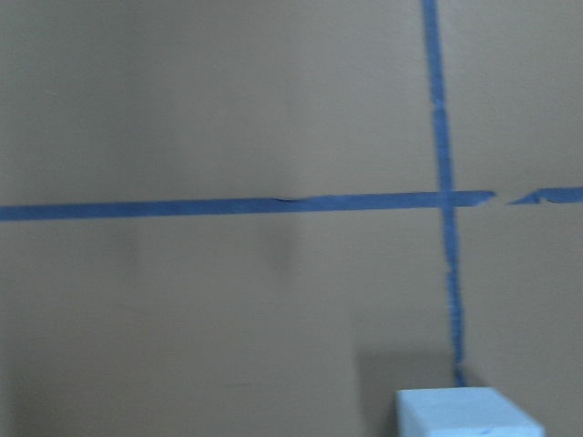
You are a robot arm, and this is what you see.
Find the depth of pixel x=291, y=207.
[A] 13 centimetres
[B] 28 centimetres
B
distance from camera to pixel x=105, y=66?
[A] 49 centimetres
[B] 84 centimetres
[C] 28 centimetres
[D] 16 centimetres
C
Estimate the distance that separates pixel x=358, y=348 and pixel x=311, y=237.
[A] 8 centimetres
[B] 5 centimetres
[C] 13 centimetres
A
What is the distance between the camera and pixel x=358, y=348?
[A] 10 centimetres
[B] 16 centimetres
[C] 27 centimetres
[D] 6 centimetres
C
